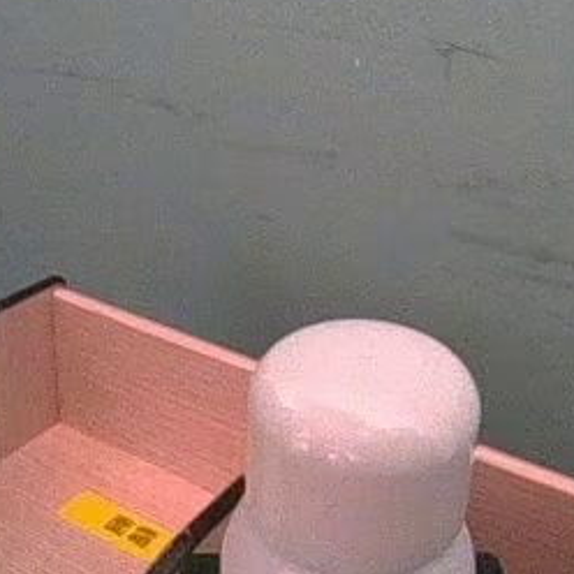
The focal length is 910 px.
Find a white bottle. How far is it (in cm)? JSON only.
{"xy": [346, 552], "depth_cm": 12.6}
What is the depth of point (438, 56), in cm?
28.9
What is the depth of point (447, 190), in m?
0.305
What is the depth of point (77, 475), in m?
0.306
